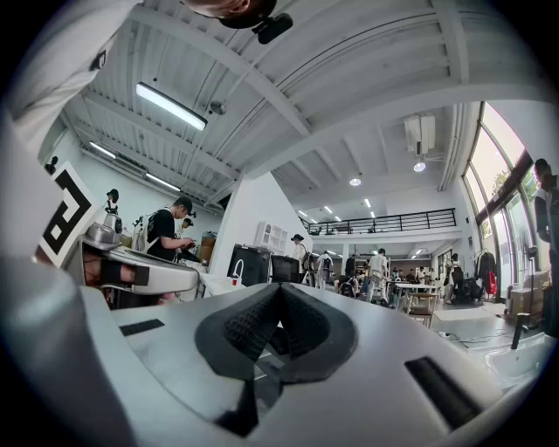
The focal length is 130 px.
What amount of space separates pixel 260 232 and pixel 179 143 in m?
2.71

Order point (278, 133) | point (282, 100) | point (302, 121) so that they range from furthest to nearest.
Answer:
1. point (278, 133)
2. point (302, 121)
3. point (282, 100)

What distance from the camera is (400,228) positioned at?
420.8 cm

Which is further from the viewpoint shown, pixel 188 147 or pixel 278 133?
pixel 188 147

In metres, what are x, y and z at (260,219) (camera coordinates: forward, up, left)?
(3.458, -0.036, 0.556)

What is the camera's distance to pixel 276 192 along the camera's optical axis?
4027mm

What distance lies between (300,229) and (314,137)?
3.66m

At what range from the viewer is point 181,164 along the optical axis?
2.84 m

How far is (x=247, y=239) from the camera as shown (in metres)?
3.07

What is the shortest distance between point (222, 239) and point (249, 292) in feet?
7.30

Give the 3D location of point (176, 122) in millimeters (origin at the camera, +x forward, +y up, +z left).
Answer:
(1628, 1665, 1824)

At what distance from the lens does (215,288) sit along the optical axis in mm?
1172

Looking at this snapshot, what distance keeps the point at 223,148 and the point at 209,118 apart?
0.67 meters

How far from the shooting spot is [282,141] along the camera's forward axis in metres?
1.80

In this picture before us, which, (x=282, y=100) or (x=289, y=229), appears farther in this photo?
(x=289, y=229)

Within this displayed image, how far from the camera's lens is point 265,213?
359.3 cm

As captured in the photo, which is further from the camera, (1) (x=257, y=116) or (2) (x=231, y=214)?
(2) (x=231, y=214)

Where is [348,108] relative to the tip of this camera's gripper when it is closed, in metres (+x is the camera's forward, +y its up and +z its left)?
(0.967, 1.219, -0.721)

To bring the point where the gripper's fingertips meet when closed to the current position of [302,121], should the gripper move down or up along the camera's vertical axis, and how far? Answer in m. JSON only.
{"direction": "up", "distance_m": 1.196}

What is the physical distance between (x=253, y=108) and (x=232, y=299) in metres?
2.01

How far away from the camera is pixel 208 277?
1.45 metres

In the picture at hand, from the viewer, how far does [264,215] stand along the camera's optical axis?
140.07 inches

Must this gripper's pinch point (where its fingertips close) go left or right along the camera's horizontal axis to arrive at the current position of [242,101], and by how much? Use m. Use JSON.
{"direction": "left", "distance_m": 0.489}

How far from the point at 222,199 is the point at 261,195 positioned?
134.5cm

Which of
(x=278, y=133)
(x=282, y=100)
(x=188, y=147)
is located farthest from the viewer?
(x=188, y=147)

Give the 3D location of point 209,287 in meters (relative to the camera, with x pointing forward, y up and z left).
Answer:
(1.158, -0.711, 0.740)

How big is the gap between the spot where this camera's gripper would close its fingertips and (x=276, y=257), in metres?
1.87
